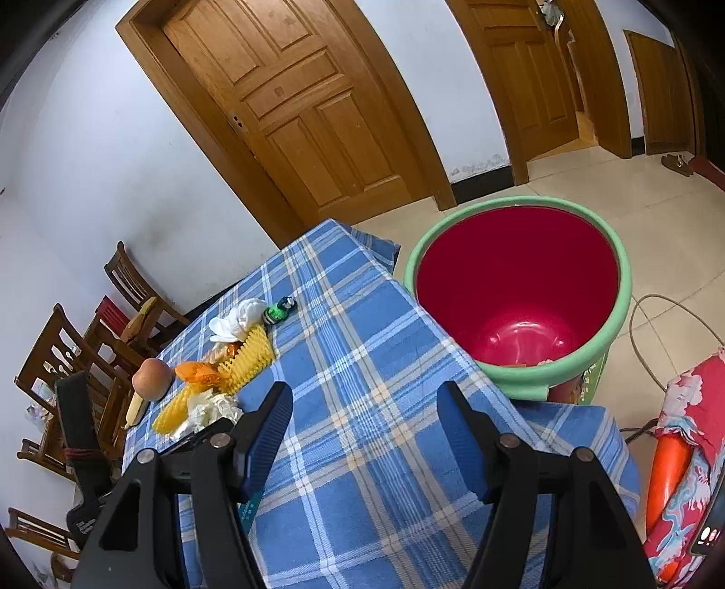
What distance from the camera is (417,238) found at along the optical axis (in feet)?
4.190

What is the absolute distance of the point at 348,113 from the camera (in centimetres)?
114.0

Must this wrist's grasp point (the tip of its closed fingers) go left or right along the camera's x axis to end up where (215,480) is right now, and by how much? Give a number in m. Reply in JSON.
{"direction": "left", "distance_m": 0.041}

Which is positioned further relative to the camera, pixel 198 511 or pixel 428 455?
pixel 428 455

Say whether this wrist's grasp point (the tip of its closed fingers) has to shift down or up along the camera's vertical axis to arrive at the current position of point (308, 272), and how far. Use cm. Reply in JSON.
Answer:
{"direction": "up", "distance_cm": 9.5}

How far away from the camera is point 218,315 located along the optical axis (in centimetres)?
43.6

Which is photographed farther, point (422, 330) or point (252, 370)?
point (252, 370)

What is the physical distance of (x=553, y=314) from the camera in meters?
0.382

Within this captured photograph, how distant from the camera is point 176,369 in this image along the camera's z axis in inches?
10.42

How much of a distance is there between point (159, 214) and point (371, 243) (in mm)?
1507

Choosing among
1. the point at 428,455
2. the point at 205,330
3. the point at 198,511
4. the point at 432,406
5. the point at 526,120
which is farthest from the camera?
the point at 526,120

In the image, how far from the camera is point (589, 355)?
0.530 ft

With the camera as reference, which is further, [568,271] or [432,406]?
[568,271]

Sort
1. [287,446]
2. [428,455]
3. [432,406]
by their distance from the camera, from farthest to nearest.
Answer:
[287,446], [432,406], [428,455]

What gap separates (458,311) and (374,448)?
28.7cm

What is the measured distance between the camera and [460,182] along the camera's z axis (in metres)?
1.208

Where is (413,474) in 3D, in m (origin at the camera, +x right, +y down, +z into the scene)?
(0.031, 0.099, 0.151)

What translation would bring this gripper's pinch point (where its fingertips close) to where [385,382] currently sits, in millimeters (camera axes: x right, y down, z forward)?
(16, 15, 78)

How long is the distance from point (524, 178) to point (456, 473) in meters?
1.507

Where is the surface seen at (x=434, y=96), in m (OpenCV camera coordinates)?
(0.306, -0.943, 0.900)

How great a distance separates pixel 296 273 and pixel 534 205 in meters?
0.340

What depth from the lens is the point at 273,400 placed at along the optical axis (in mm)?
99

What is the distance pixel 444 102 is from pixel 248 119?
1012mm

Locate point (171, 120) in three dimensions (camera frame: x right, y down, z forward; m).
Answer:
(-0.955, -0.964, 0.871)

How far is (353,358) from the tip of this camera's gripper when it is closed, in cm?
10.8

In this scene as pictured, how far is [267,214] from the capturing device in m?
1.334

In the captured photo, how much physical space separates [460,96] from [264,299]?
1.204 m
